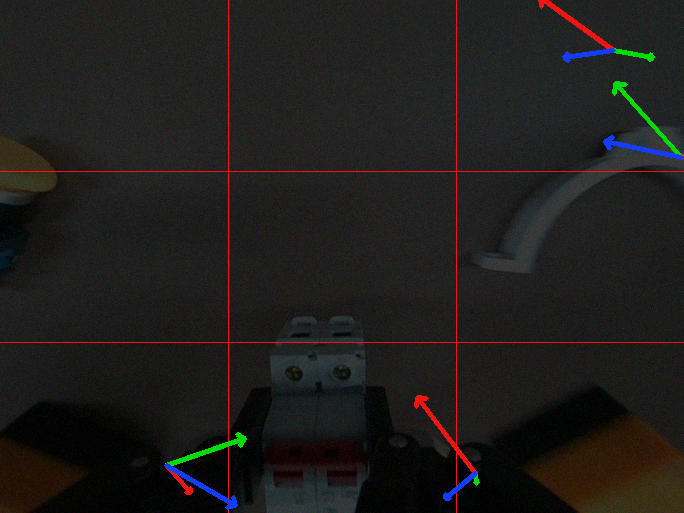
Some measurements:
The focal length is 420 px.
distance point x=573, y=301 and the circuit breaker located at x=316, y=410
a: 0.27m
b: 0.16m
b
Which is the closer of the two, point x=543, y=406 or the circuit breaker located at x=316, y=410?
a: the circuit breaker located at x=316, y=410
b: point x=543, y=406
a
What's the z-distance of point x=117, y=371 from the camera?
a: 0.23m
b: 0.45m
a
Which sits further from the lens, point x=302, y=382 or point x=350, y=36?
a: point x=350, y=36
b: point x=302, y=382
a
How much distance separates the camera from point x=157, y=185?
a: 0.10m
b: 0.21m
b
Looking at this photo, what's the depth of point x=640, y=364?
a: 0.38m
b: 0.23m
b
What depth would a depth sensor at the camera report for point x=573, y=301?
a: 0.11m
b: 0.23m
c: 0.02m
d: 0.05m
b
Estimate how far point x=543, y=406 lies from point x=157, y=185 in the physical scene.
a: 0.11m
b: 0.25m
b
